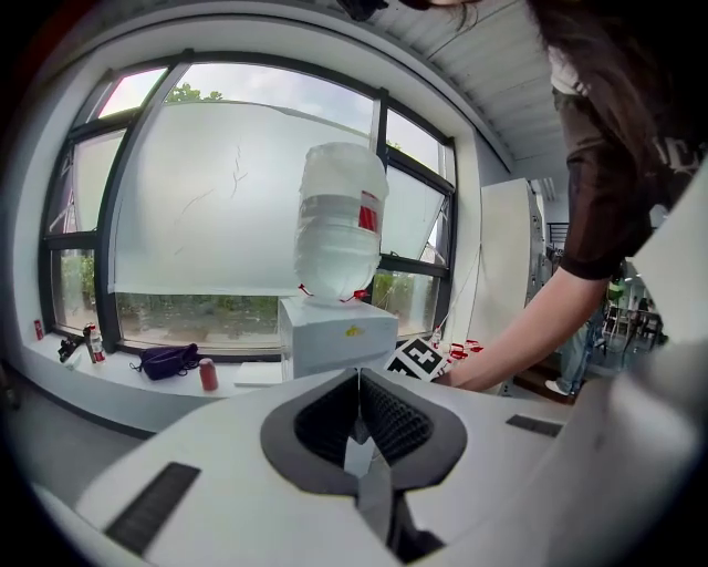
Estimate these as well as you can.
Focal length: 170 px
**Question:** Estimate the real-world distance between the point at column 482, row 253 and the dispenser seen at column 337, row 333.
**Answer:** 143.8 centimetres.

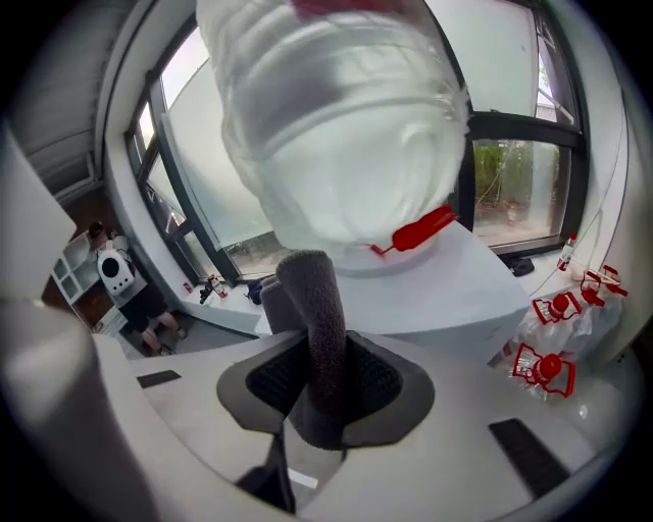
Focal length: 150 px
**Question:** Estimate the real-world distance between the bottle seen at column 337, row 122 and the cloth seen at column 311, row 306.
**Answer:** 12.4 centimetres.

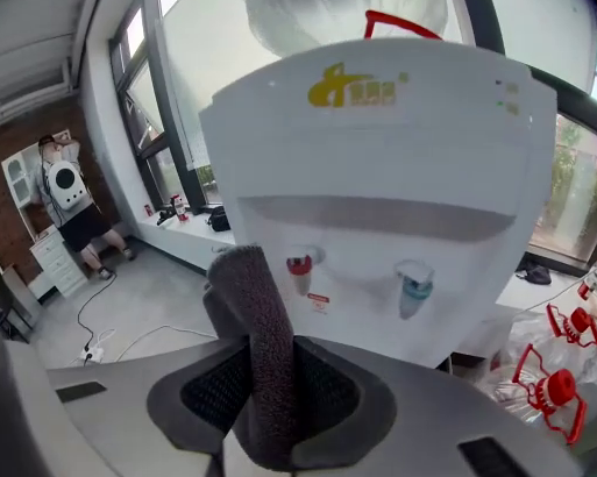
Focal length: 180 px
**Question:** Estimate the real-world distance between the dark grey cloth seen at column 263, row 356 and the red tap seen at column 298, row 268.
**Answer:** 10.4 centimetres.

